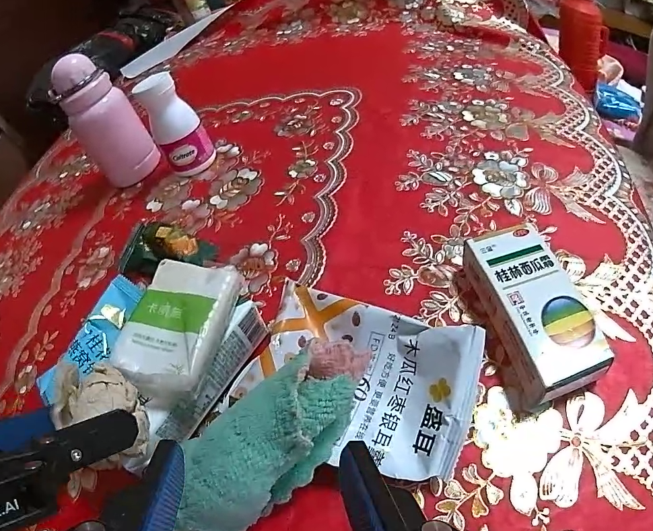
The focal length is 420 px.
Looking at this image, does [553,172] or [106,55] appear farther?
[106,55]

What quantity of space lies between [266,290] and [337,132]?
201 millimetres

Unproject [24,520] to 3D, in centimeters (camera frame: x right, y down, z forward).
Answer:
(-9.3, 7.6, 8.5)

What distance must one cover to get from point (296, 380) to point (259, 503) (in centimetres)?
5.9

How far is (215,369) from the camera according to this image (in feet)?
0.70

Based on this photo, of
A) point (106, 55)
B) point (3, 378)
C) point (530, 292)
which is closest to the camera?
point (530, 292)

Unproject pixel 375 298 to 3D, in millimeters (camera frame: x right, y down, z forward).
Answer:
(31, 21, 266)

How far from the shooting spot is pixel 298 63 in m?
0.56

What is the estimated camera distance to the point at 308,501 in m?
0.19

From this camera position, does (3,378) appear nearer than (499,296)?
No

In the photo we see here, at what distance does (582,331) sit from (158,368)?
0.23m

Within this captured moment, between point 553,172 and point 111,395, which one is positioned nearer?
point 111,395

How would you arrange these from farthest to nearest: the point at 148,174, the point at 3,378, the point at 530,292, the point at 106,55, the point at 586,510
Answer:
the point at 106,55 > the point at 148,174 > the point at 3,378 > the point at 530,292 > the point at 586,510

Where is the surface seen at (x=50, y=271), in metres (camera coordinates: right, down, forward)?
(-0.288, -0.006, 0.371)

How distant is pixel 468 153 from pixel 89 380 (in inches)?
13.37

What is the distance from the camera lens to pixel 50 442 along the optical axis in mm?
121

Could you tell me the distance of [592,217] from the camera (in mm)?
282

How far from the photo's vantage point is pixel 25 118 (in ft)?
2.91

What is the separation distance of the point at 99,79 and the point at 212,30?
1.745ft

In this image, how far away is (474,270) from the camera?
24.8 centimetres

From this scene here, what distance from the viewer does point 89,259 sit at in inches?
14.35

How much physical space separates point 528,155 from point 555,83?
189 millimetres

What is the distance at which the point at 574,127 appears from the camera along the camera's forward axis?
36.2 centimetres
